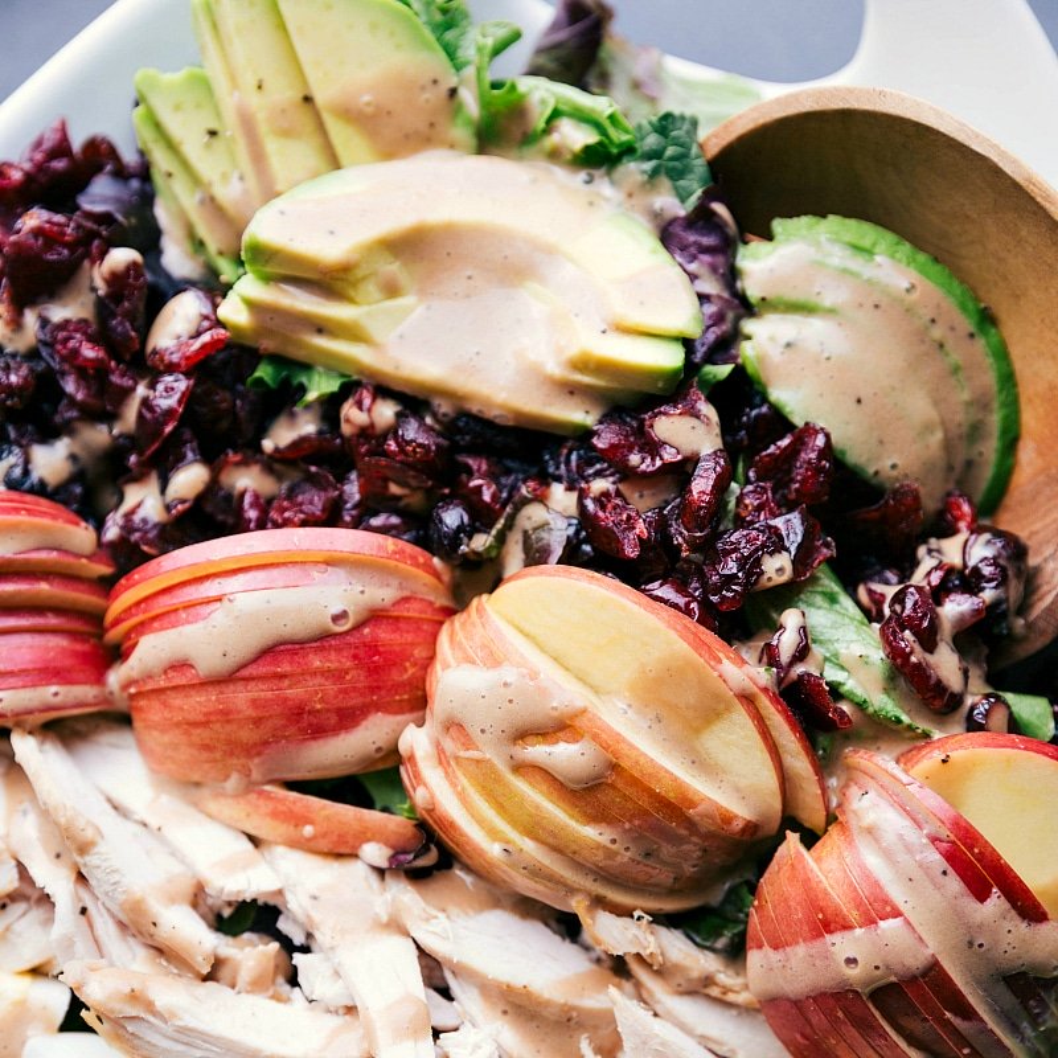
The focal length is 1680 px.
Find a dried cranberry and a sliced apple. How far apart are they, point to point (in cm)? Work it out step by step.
Dried cranberry: pixel (922, 650), depth ≈ 30.2 cm
Sliced apple: pixel (593, 746), depth ≈ 28.5 cm
Gap across the image ≈ 6.2 cm
Depth gap = 30.2 - 28.5 = 1.7 cm
Total distance = √(gap across the image² + depth gap²) = √(6.2² + 1.7²) = 6.4 cm
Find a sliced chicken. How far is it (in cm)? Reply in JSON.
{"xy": [117, 854], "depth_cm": 31.0}
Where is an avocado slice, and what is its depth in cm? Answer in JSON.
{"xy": [466, 287], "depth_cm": 31.6}
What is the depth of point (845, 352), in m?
0.314
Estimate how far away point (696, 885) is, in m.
0.306
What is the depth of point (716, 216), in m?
0.325
